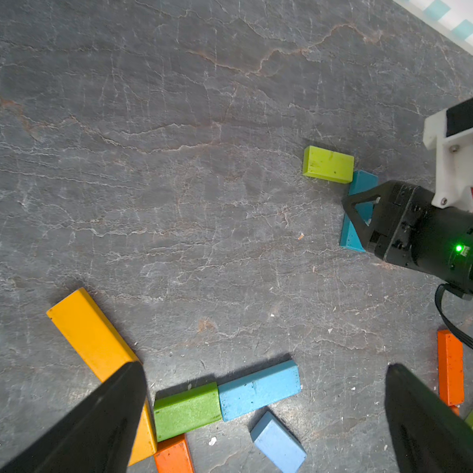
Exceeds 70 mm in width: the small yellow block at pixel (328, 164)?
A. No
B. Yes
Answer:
A. No
